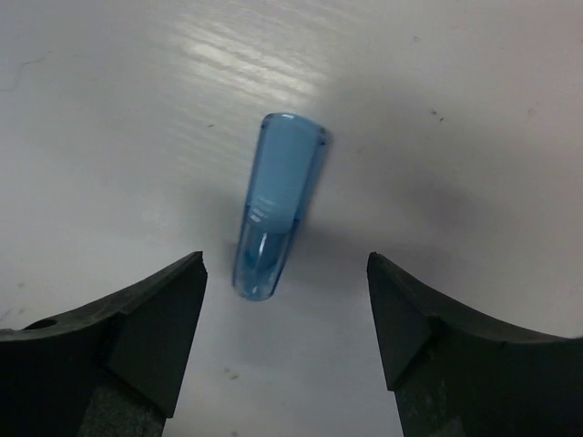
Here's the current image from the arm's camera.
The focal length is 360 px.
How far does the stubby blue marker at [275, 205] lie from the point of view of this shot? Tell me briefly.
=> Roughly 14.7 centimetres.
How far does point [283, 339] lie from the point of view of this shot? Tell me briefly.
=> Roughly 17.8 centimetres.
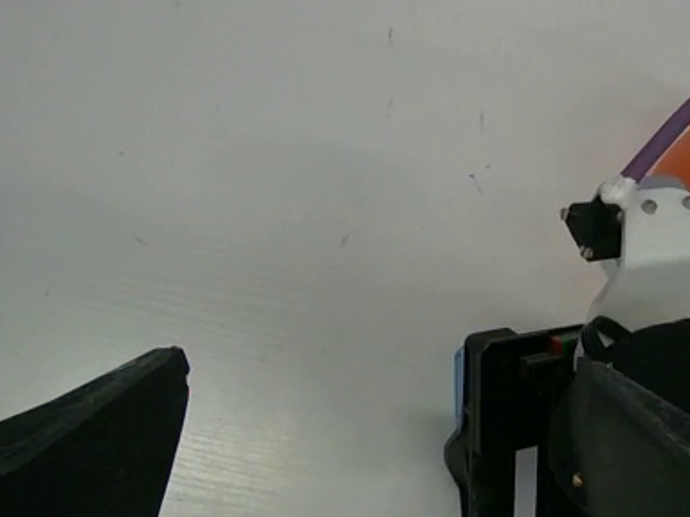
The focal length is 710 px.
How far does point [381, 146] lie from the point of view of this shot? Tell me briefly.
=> Roughly 46.1 centimetres.
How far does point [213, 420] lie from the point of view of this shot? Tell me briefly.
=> Roughly 38.0 centimetres.
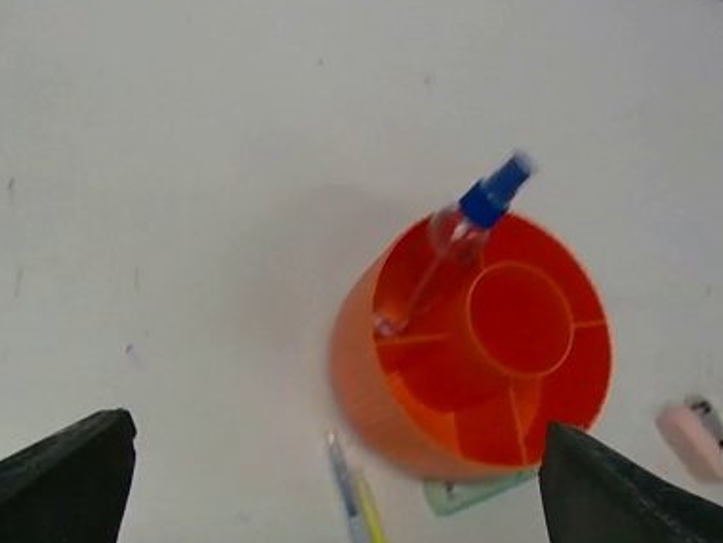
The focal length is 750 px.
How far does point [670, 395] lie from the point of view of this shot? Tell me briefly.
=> Roughly 54.8 centimetres.
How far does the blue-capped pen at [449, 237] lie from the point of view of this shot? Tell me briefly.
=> Roughly 40.2 centimetres.
